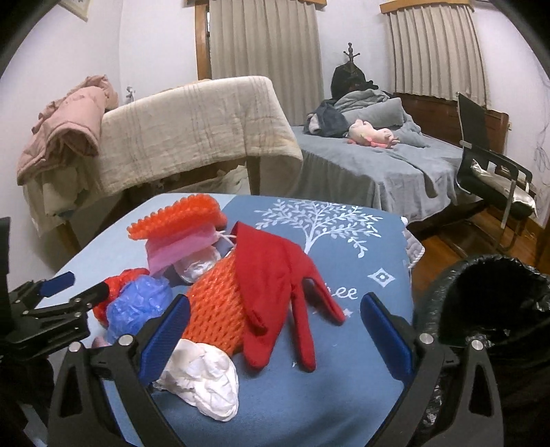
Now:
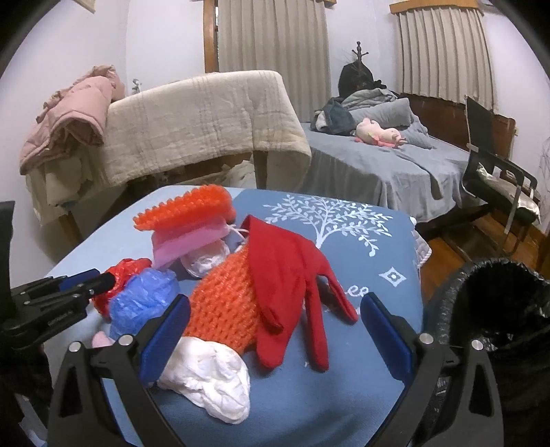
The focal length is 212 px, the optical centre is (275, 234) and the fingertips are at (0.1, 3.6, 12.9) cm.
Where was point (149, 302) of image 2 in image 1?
[144, 308]
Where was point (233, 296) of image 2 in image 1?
[222, 300]
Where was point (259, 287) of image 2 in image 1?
[245, 291]
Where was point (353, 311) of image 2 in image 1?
[341, 312]
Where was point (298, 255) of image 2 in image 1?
[284, 259]
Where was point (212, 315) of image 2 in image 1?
[203, 318]
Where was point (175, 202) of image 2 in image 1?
[165, 211]
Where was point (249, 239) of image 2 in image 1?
[236, 245]
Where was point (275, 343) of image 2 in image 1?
[261, 344]
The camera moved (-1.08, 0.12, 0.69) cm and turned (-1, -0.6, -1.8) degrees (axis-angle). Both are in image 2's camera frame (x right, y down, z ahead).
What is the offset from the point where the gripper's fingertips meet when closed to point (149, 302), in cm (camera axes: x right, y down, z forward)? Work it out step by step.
Match in image 1: (144, 308)
Lens distortion: too large to triangulate
Depth by eye ≈ 15.7 cm
Right of the camera ≈ -11.2 cm
Down from the camera ≈ 6.0 cm
From the fingertips = (right, down, depth) - fingertips = (-11.2, 6.0, 15.7) - (0.1, 3.6, 12.9) = (-11.3, 2.4, 2.8) cm
Between the fingers? no
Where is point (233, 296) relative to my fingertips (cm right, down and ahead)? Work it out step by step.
Match in image 1: (222, 300)
Lens distortion: too large to triangulate
Depth by eye ≈ 15.4 cm
Right of the camera ≈ -3.1 cm
Down from the camera ≈ 4.7 cm
From the fingertips = (right, down, depth) - fingertips = (-3.1, 4.7, 15.4) - (0.1, 3.6, 12.9) = (-3.2, 1.1, 2.5) cm
Between the fingers? no
